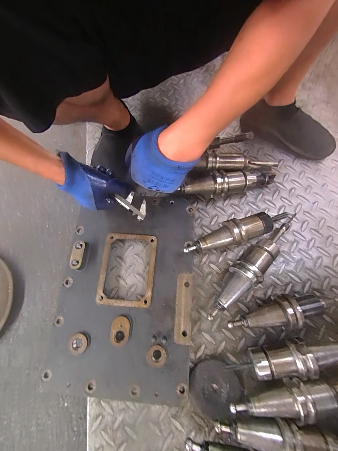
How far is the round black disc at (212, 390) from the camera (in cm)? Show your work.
Endpoints: (215, 358), (215, 421)
Actual size ≈ 11.6 cm
Size in pixels = 421 - 358 = 63 px
Focal length ≈ 190 px
Distance from the camera = focal length × actual size / size in pixels = 190 × 11.6 / 63 = 35.0 cm
